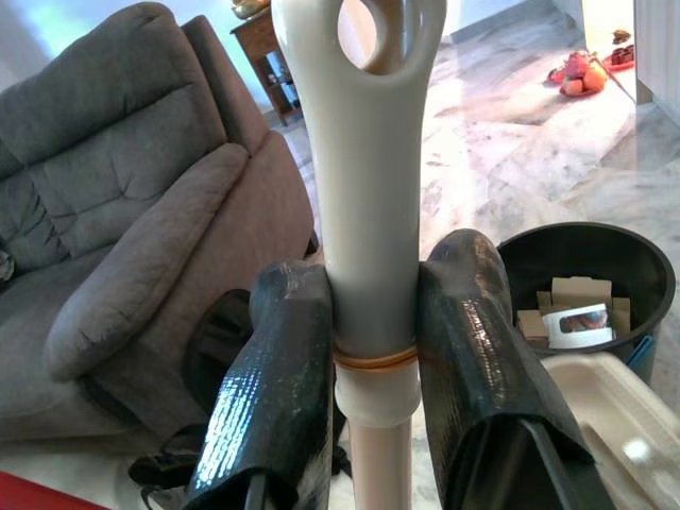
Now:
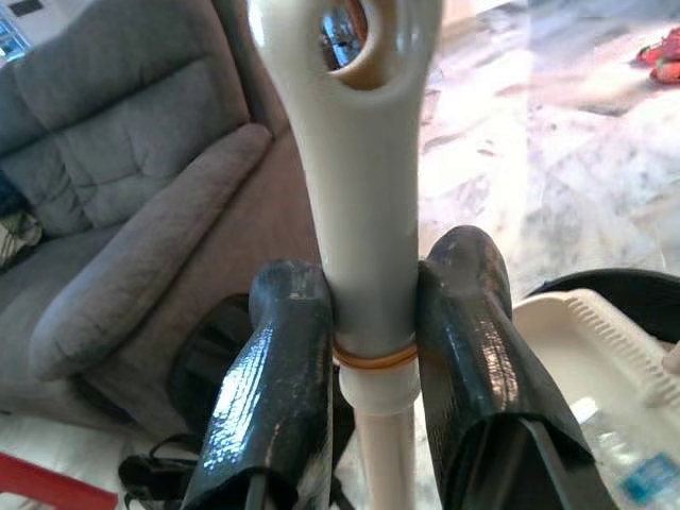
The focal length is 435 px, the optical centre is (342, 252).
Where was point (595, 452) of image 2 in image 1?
[557, 341]
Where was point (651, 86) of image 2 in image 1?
[562, 100]
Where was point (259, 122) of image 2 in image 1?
[236, 142]
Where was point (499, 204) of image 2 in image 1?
[452, 203]
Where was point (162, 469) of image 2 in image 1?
[172, 465]
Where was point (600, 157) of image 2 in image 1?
[530, 158]
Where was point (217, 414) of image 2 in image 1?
on the gripper
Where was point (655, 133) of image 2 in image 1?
[569, 135]
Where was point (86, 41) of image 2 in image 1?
[73, 76]
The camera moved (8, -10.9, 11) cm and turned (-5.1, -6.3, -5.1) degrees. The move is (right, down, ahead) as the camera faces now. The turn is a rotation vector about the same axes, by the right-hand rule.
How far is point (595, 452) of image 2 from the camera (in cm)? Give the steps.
Match in image 1: (557, 341)
Lens distortion: small
Without the rotation = (557, 341) rotated by (5.1, 6.3, 5.1) degrees = (608, 327)
Shift in y = 327 − 452 = -125 px
Pixels from centre = 327 − 252 = 75 px
Depth = (focal length × move down − pixels from centre × move ahead) / shift = (435 × (-10.9) − 75 × 11) / (-125) = (-4741.5 − 825) / (-125) = -5566.5 / (-125) = 44.5 cm
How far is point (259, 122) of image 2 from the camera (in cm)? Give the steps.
Match in image 1: (236, 142)
Lens distortion: small
Without the rotation = (236, 142) rotated by (5.1, 6.3, 5.1) degrees = (295, 95)
Shift in x = 295 − 259 = 36 px
Pixels from centre = 295 − 342 = -47 px
Depth = (focal length × move right − pixels from centre × move ahead) / shift = (435 × 8 − (-47) × 11) / 36 = (3480 − (-517)) / 36 = 3997 / 36 = 111.0 cm
